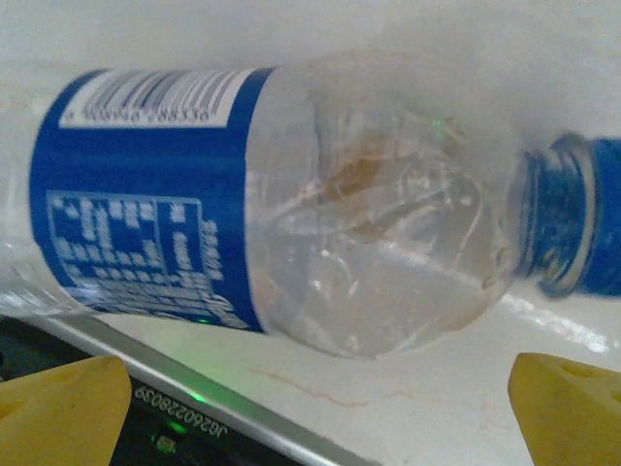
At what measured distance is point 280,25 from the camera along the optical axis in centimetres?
10.2

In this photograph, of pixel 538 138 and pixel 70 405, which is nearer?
pixel 70 405

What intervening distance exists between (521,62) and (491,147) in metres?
0.021

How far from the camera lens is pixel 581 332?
113mm

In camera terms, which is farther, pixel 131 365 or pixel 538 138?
pixel 131 365

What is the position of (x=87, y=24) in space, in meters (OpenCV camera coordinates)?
(-0.068, -0.063, 0.115)

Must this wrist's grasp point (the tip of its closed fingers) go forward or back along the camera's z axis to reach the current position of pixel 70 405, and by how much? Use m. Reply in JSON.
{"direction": "back", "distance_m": 0.020}

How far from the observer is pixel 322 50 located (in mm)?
101

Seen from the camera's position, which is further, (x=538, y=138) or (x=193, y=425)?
(x=193, y=425)

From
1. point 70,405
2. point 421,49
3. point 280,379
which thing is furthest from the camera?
point 280,379

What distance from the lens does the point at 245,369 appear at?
0.154 meters

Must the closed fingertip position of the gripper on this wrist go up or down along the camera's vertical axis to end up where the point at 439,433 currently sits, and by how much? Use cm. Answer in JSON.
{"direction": "down", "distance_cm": 4.0}

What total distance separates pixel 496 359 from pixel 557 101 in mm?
80

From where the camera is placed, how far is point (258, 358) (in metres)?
0.149

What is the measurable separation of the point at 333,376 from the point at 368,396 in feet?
0.050

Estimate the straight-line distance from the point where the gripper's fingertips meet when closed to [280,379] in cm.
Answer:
6.3

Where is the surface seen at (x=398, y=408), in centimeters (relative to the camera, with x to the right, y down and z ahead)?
(3.2, 6.5, 14.1)

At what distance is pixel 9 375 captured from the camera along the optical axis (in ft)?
0.591

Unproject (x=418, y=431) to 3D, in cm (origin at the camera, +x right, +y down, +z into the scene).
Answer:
(4.1, 7.5, 14.3)

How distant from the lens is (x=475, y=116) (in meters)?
0.098

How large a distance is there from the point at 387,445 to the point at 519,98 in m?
0.132

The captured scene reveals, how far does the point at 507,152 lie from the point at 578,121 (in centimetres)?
1.7

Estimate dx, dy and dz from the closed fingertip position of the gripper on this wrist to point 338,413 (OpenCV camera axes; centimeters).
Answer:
(0.9, 3.6, 5.6)

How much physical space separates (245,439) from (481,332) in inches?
4.56

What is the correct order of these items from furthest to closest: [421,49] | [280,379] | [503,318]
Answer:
[280,379]
[503,318]
[421,49]

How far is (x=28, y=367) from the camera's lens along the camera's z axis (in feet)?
0.559

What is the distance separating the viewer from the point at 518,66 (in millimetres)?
92
